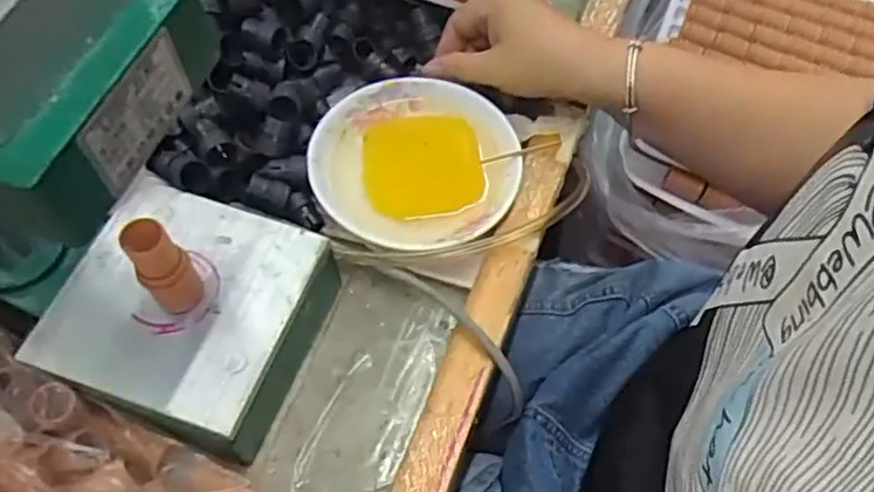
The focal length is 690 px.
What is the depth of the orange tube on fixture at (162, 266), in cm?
34.1
